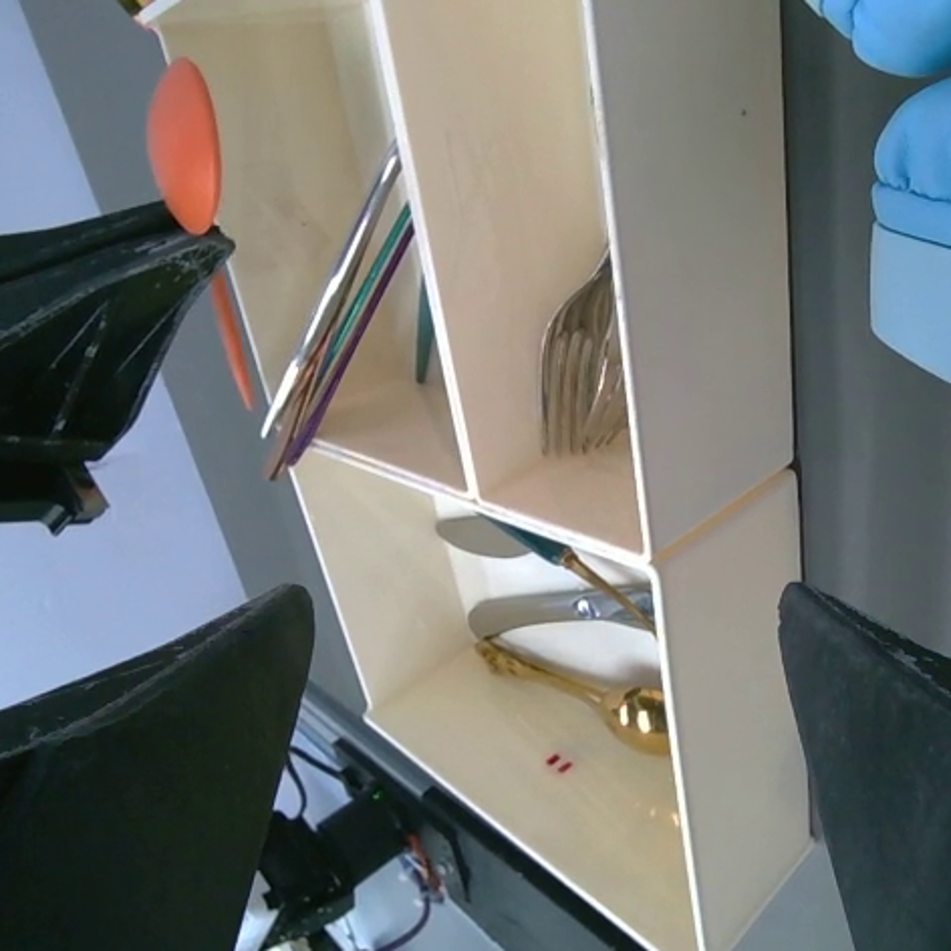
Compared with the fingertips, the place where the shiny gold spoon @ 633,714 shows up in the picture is lower.
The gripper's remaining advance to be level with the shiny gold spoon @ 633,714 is 64 mm.
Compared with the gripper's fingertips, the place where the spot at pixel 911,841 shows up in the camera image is lower.
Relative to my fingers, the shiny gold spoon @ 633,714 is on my right.
